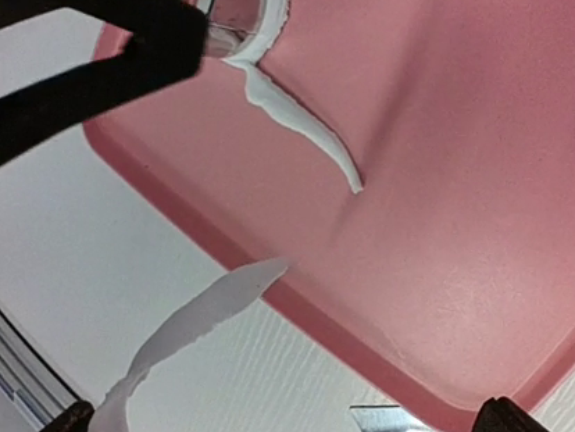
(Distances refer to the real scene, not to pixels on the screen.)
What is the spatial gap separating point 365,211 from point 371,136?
0.111 feet

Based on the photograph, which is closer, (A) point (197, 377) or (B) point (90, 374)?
(A) point (197, 377)

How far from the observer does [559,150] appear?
0.168 m

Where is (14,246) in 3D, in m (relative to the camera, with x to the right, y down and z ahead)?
(-0.243, 0.030, 0.380)

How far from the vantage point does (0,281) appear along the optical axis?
0.410 meters

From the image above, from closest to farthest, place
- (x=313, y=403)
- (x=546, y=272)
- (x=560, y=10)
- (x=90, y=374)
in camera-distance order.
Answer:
(x=560, y=10), (x=546, y=272), (x=313, y=403), (x=90, y=374)

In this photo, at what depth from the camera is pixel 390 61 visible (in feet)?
0.641

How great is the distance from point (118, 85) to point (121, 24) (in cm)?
1.4

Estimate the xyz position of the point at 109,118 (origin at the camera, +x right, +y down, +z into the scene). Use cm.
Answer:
(-11.4, -6.1, 28.6)

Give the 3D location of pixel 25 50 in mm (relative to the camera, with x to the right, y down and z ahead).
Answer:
(-210, -129, 327)

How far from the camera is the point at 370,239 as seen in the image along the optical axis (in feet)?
0.708

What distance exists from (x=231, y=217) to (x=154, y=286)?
0.082 m

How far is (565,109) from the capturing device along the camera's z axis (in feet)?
0.537

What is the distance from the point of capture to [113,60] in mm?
96

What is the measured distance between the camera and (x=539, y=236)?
17.8 cm

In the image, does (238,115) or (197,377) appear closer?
(238,115)

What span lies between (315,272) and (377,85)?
9.4 cm

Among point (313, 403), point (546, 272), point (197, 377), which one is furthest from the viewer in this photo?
point (197, 377)

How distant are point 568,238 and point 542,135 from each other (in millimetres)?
43

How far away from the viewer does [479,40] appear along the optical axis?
17.5 centimetres

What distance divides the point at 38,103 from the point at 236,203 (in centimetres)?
16.2

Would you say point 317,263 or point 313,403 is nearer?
point 317,263

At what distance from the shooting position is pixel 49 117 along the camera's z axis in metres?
0.091
